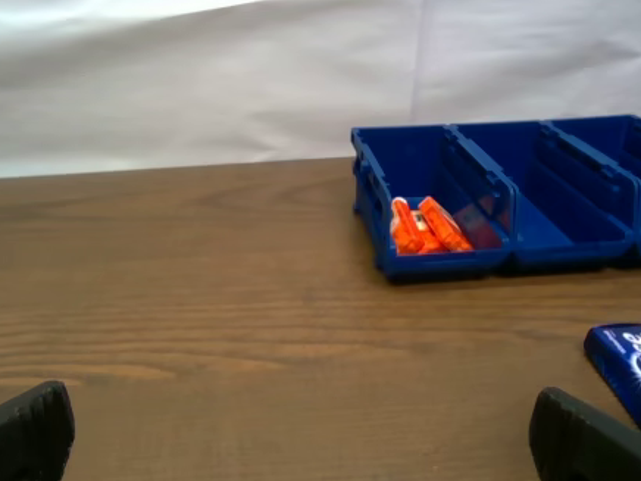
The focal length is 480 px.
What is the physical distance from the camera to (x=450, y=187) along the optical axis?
0.464 metres

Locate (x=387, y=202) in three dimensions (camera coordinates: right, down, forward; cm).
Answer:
(5.0, -2.9, 36.3)

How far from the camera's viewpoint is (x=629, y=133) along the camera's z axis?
50.1cm

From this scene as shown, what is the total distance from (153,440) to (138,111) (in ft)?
1.339

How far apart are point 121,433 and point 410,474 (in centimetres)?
16.8

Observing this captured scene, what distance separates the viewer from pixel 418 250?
1.328ft

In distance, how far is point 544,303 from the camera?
37.9 cm

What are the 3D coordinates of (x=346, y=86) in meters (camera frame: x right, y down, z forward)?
(0.030, -0.185, 0.573)

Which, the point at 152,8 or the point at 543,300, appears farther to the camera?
the point at 152,8

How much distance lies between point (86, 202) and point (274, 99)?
0.813 feet

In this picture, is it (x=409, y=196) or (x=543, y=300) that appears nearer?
(x=543, y=300)

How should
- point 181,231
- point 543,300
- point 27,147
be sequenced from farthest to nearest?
point 27,147 → point 181,231 → point 543,300

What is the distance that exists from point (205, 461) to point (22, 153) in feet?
1.577

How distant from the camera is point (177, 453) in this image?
0.265 metres

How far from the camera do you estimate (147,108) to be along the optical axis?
1.813 ft

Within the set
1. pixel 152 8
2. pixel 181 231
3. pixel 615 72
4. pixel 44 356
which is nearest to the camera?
pixel 44 356

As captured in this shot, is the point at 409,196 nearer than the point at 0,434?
No

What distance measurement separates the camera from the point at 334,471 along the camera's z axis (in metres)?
0.259

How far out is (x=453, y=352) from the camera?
0.336 meters

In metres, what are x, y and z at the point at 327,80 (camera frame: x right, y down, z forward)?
(0.007, -0.190, 0.565)

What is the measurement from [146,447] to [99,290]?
167 millimetres

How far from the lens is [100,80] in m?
0.529

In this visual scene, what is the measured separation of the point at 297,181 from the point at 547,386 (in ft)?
1.135
